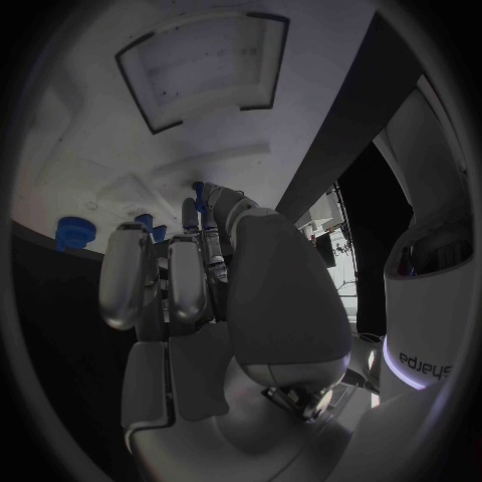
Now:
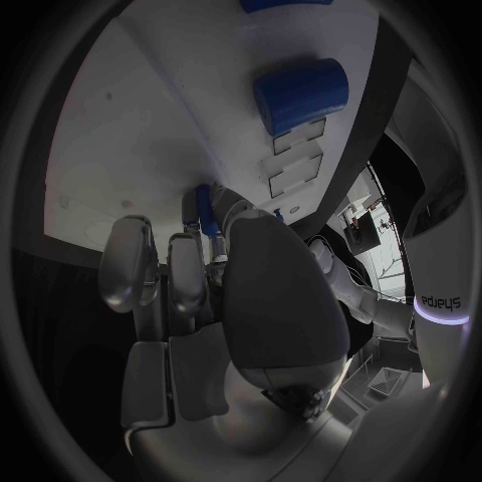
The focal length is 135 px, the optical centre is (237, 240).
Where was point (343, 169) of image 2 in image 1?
[324, 152]
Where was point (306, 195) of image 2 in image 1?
[256, 174]
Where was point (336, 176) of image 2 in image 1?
[311, 160]
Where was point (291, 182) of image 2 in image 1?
[202, 97]
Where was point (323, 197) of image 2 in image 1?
[285, 192]
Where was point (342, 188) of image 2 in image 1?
[314, 189]
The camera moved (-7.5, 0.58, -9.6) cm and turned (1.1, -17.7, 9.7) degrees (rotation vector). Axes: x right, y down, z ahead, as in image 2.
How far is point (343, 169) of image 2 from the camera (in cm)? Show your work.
Match in image 1: (324, 152)
Lens distortion: too large to triangulate
Depth ≈ 18.9 cm
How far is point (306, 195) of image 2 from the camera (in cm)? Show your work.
Match in image 1: (256, 174)
Lens distortion: too large to triangulate
Depth ≈ 22.4 cm
